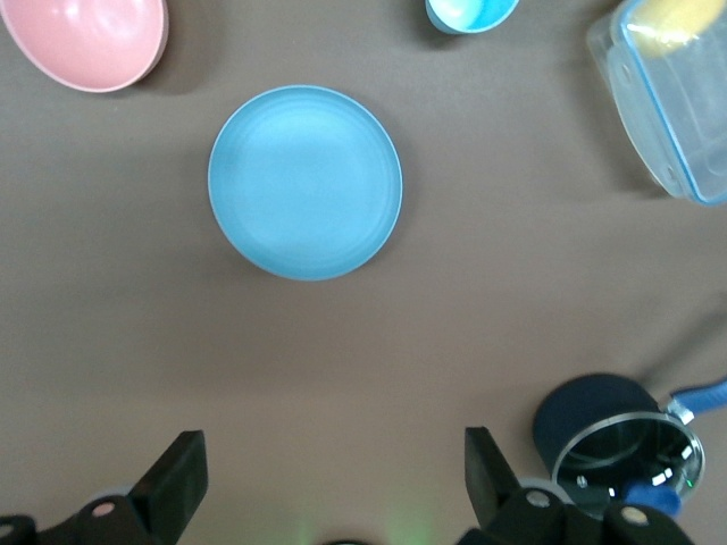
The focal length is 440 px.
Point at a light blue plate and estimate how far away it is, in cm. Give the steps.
Position in the image: (303, 182)
Edges: (305, 85), (305, 281)
Size in pixels = 281 - 85 = 196 px
Physical size ≈ 19.9 cm
Depth = focal length × physical size / size in pixels = 440 × 19.9 / 196 = 44.7 cm
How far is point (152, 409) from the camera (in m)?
0.57
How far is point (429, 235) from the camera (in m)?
0.48
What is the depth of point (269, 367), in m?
0.54
